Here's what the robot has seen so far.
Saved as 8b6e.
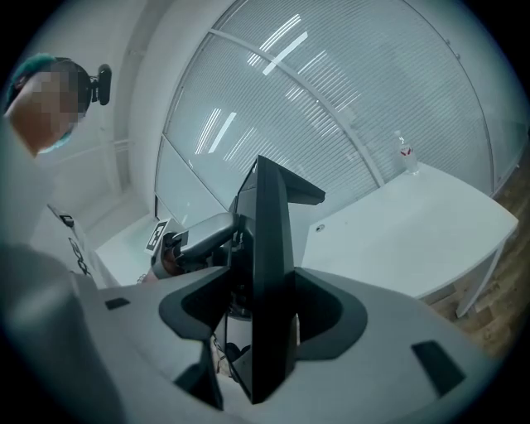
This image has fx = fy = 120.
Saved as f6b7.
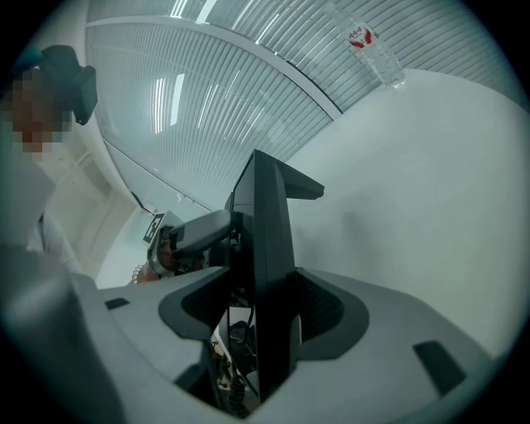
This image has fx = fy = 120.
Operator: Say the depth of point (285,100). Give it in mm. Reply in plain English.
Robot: It's roughly 345 millimetres from the lens.
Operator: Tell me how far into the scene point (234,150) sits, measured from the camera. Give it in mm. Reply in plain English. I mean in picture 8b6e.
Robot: It's 860 millimetres away.
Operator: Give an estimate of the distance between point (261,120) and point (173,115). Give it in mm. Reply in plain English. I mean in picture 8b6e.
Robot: approx 983 millimetres
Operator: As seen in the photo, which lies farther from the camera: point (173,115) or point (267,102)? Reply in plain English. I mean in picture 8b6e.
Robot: Point (173,115), I'd say.
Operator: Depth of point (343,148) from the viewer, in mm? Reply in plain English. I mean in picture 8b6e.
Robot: It's about 610 millimetres away.
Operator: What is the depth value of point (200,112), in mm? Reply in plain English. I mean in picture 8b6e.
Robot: Its depth is about 797 millimetres.
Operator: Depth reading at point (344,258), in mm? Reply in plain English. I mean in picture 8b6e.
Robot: Close to 444 millimetres.
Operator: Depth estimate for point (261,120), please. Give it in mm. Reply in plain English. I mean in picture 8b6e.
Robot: About 692 millimetres from the camera.
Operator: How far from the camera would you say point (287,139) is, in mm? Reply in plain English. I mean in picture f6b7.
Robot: I'd say 459 millimetres.
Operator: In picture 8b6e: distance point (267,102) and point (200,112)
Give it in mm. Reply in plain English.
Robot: It comes to 572 millimetres.
